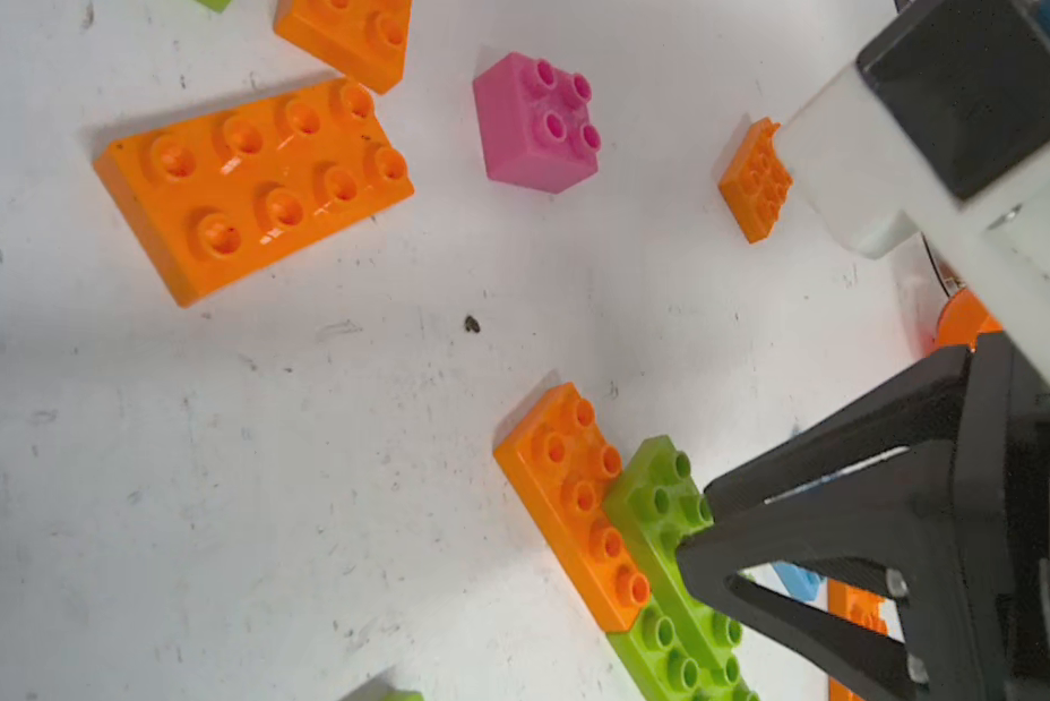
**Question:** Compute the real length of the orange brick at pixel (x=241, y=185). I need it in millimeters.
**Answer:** I make the orange brick at pixel (x=241, y=185) about 60 mm.

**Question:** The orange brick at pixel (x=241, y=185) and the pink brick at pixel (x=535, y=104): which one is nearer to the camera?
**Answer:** I'd say the orange brick.

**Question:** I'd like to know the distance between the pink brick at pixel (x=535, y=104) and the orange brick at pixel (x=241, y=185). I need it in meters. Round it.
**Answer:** The distance is about 0.10 m.

